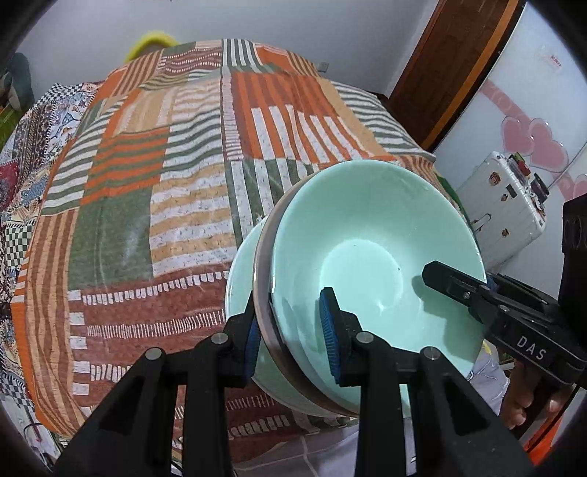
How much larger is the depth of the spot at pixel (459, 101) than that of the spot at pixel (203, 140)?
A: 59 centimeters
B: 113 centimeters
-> A
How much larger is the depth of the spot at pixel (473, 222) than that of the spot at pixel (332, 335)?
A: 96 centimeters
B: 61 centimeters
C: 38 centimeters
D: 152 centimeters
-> B
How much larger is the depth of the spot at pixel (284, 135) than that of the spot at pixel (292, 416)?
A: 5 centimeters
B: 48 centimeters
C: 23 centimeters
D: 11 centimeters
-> D
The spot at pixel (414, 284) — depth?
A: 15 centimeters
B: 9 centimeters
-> A
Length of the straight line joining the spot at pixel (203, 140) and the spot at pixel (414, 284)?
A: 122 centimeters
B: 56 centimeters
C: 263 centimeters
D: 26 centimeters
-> D
